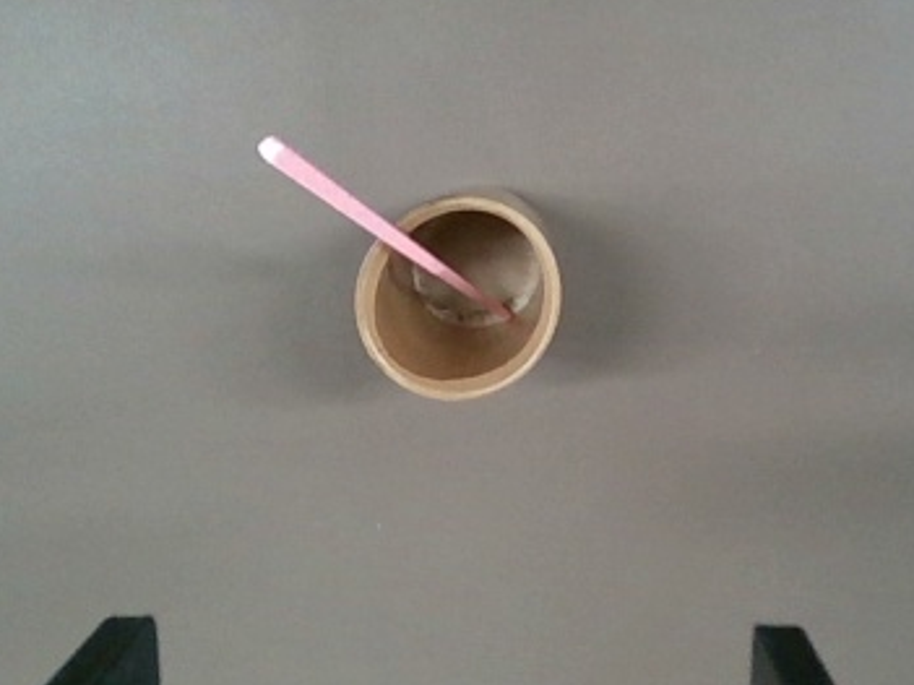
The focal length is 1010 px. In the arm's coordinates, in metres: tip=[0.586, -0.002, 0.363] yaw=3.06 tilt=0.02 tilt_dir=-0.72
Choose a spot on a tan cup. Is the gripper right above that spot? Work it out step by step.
Tan cup: at (438, 345)
Going straight down, the gripper lands at: (509, 366)
Error right in the picture: about -0.034 m
Error up in the picture: about -0.002 m
Picture right, in the arm's axes = (cos(yaw), sin(yaw)) = (cos(3.06), sin(3.06)) = (-0.997, 0.082)
Picture up, in the arm's axes = (-sin(yaw), cos(yaw)) = (-0.082, -0.997)
Move = error right * picture right + error up * picture up = -0.034 * (-0.997, 0.082) + (-0.002) * (-0.082, -0.997) = (0.034, -0.001) m
New position = tip + move = (0.586, -0.002) + (0.034, -0.001) = (0.620, -0.003) m
Length of the move = sqrt(0.034^2 + (-0.001)^2) = 0.034 m
Lined up (within 0.02 m)? 0.034 >= 0.02, so no
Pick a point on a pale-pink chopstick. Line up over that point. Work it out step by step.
Pale-pink chopstick: at (415, 248)
Going straight down, the gripper lands at: (509, 366)
Error right in the picture: about -0.036 m
Error up in the picture: about 0.047 m
Picture right, in the arm's axes = (cos(yaw), sin(yaw)) = (cos(3.06), sin(3.06)) = (-0.997, 0.082)
Picture up, in the arm's axes = (-sin(yaw), cos(yaw)) = (-0.082, -0.997)
Move = error right * picture right + error up * picture up = -0.036 * (-0.997, 0.082) + 0.047 * (-0.082, -0.997) = (0.032, -0.050) m
New position = tip + move = (0.586, -0.002) + (0.032, -0.050) = (0.618, -0.052) m
Length of the move = sqrt(0.032^2 + (-0.050)^2) = 0.059 m
Lined up already (within 0.02 m)? 0.059 >= 0.02, so no
